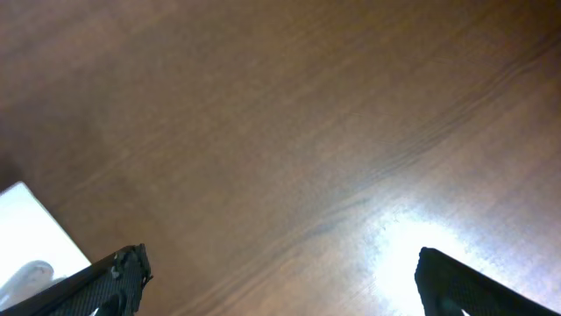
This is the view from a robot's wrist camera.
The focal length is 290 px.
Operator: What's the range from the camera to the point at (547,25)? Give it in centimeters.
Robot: 35.7 cm
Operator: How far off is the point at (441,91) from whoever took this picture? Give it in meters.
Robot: 0.329 m
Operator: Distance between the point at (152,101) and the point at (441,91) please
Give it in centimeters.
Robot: 31.8 cm
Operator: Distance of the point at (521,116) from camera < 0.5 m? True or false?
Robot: True
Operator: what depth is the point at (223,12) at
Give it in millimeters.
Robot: 292 mm
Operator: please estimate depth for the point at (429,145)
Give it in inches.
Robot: 12.8 in
